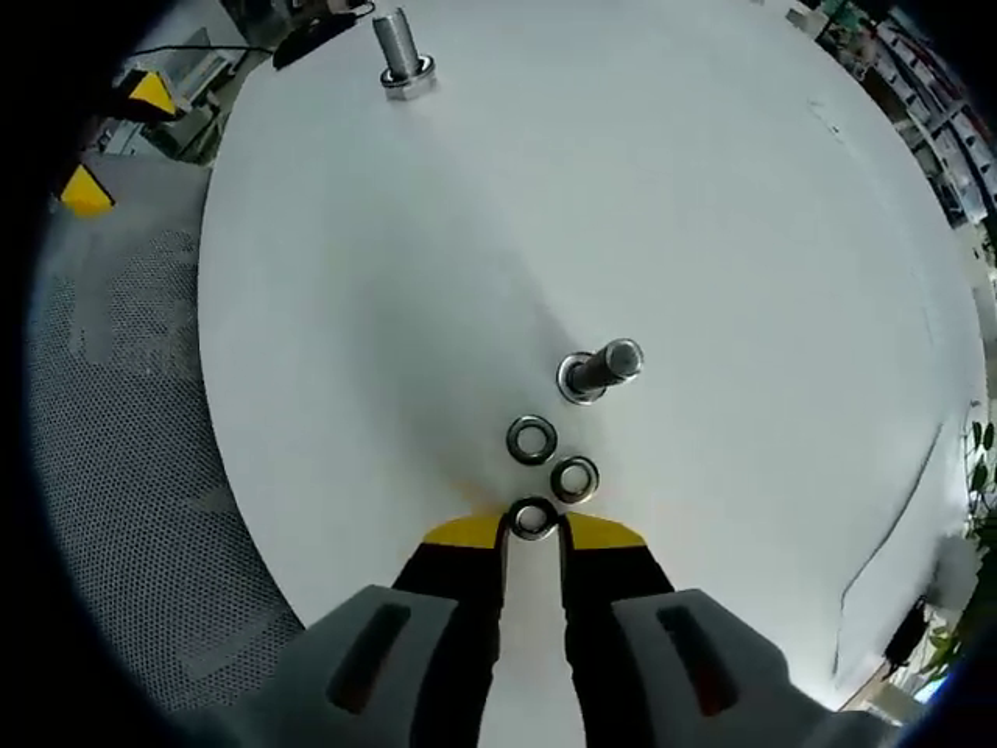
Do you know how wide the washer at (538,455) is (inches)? 0.8 inches
